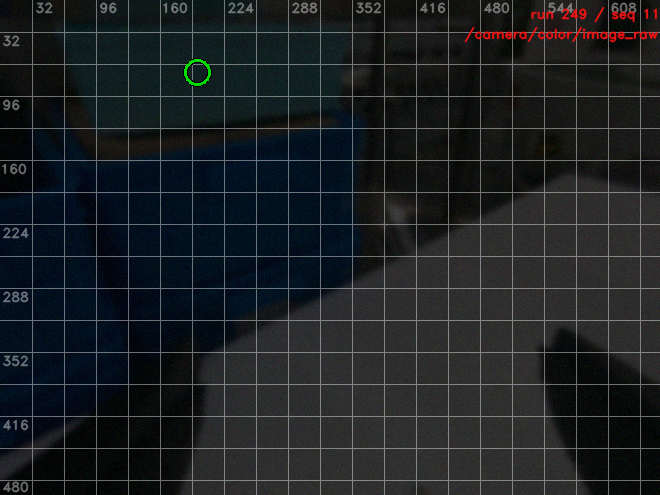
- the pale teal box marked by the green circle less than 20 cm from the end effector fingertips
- No
